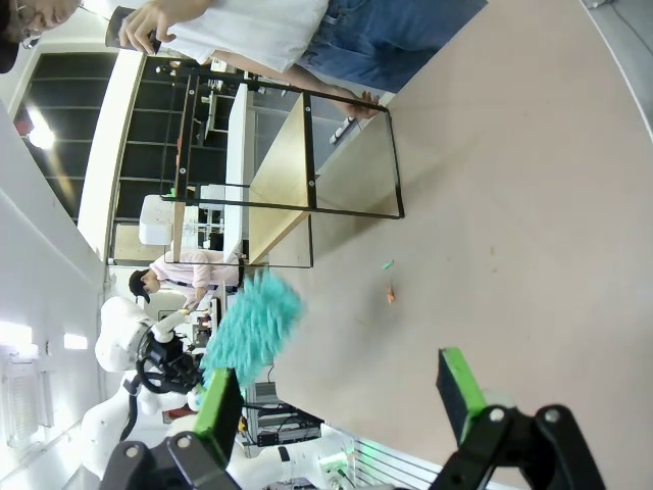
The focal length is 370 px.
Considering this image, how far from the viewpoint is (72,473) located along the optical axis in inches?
111.45

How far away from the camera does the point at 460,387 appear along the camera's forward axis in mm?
107

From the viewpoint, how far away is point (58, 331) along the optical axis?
3.22 meters

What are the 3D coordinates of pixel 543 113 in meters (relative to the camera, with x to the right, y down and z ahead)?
(0.232, -0.149, 0.326)

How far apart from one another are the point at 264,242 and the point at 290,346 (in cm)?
45.8

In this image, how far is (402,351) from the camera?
0.56 meters

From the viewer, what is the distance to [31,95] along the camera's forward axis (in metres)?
4.07

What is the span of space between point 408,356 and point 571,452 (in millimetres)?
488

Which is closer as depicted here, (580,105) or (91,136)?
(580,105)

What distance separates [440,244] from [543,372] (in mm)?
227

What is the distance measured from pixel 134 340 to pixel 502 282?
0.70 metres

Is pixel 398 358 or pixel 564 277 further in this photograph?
pixel 398 358

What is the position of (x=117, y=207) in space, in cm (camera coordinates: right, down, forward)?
(-319.7, -68.5, 495.1)

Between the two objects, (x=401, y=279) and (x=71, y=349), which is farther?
(x=71, y=349)

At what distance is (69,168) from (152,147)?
1.38m

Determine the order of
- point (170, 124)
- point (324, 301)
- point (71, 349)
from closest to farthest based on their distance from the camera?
point (324, 301)
point (71, 349)
point (170, 124)

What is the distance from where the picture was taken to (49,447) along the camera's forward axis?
7.972 feet

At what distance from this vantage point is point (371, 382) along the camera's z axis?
0.64 m

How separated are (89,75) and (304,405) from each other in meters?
6.14

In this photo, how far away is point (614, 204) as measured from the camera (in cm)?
25.5

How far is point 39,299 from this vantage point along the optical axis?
2771 millimetres

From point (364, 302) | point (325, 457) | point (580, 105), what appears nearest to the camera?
point (580, 105)

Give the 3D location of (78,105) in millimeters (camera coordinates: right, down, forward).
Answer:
(-3909, -2304, 4486)
